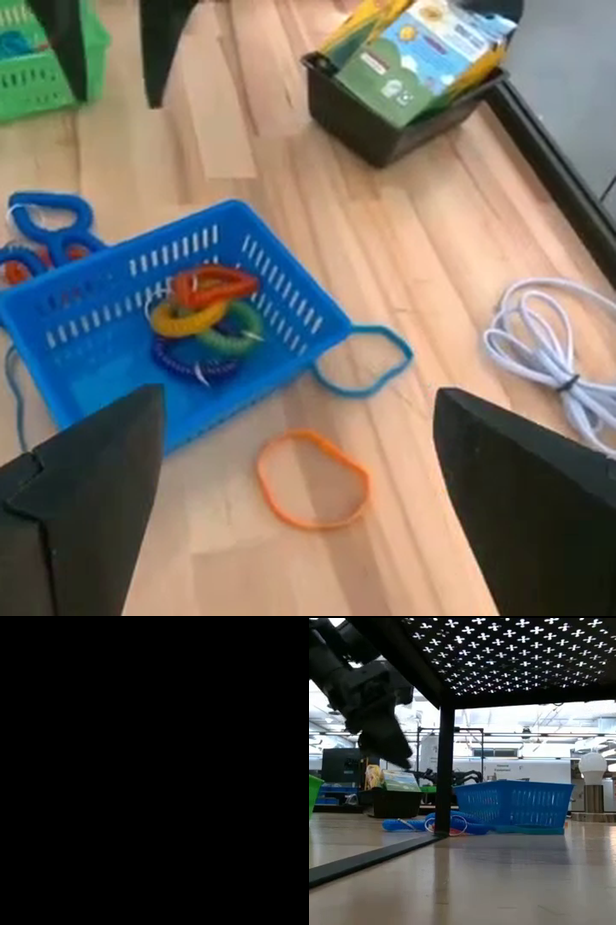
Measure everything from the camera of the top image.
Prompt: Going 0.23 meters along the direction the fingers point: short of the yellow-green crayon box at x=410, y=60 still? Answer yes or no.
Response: Yes

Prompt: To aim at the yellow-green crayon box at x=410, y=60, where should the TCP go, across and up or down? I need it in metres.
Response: 0.104 meters right, then 0.086 meters up

